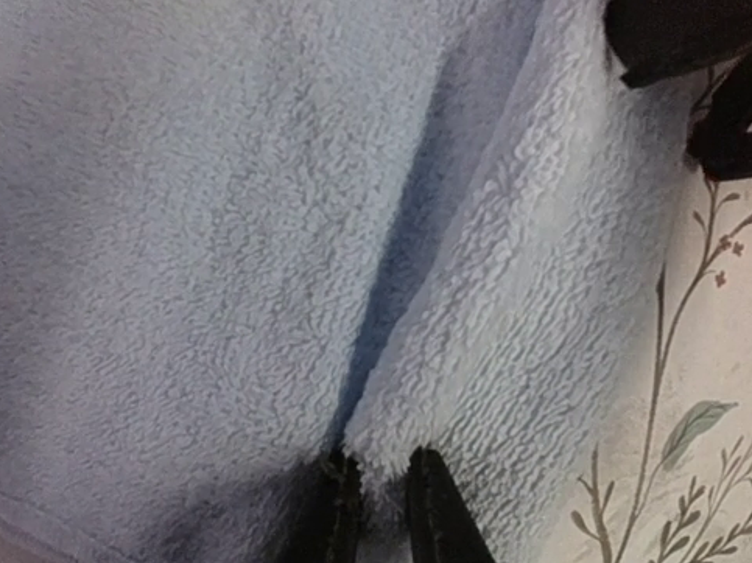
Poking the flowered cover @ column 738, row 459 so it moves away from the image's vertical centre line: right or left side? left
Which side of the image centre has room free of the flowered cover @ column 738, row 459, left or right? left
